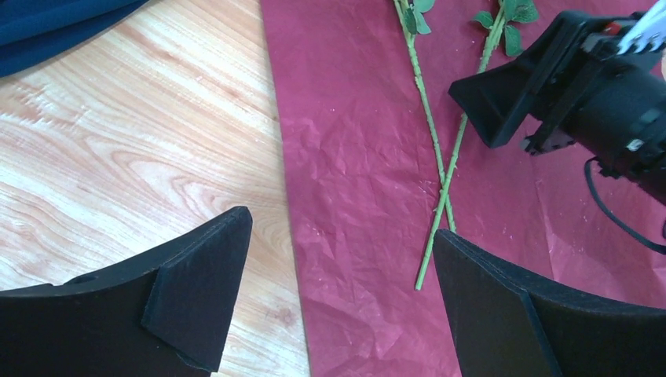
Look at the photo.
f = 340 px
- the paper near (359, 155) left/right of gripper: Right.
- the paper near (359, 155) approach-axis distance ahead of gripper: 13.2 cm.
